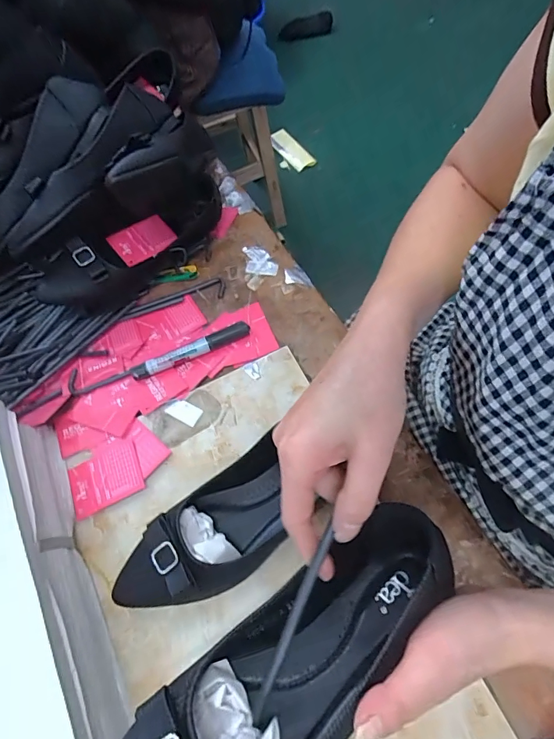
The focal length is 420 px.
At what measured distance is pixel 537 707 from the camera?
312mm

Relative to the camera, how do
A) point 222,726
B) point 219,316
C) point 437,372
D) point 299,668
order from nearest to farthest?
point 222,726
point 299,668
point 437,372
point 219,316

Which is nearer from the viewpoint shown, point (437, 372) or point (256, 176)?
point (437, 372)

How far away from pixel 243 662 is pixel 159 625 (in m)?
0.13

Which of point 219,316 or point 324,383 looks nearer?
point 324,383

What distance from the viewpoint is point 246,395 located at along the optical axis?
447 millimetres

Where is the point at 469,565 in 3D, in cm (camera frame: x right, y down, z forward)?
(16.6, 16.9, 36.3)

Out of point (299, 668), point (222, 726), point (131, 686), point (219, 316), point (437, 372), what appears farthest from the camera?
point (219, 316)

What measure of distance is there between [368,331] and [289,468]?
94mm

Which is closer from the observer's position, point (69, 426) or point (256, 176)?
point (69, 426)

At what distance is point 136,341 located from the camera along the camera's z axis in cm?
49.5

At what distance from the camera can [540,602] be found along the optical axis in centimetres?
25.7

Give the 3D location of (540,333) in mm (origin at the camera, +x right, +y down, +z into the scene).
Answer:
(142, -20, 227)

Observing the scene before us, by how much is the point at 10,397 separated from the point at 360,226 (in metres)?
1.95

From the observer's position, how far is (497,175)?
1.147 ft

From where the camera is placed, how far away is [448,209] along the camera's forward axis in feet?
1.08

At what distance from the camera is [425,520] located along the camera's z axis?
264mm

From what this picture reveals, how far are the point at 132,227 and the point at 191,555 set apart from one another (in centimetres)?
39.0

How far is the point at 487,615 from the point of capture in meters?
0.24

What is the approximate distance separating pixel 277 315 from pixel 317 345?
0.209ft

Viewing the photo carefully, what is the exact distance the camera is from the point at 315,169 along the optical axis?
1.76 meters

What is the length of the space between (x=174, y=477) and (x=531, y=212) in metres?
0.36

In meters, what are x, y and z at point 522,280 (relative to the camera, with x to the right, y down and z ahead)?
(0.136, -0.049, 0.232)
